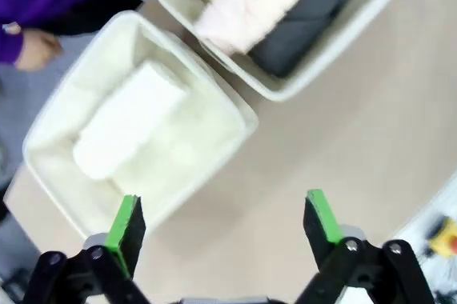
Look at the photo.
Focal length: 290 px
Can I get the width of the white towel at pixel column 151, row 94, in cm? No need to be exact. The white towel at pixel column 151, row 94: about 9 centimeters.
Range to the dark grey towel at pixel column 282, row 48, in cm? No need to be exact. About 36 centimeters.
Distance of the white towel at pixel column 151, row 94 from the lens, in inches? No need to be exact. About 16 inches.
